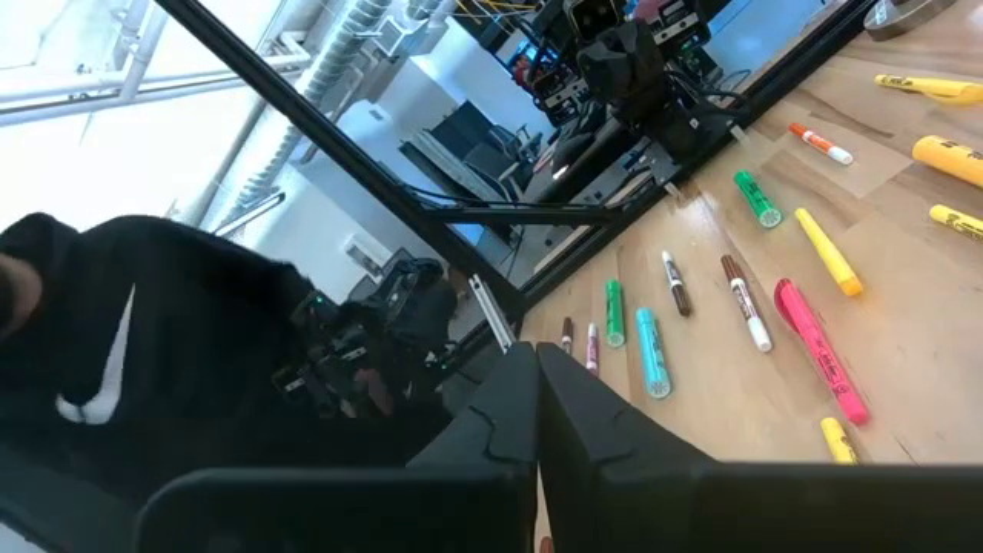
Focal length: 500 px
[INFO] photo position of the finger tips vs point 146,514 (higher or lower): Higher.
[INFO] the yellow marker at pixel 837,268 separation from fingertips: 12.5 in.
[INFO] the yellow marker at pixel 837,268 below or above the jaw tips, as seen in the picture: Above.
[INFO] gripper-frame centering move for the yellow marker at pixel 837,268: 8.8 in to the right / 2.1 in down.
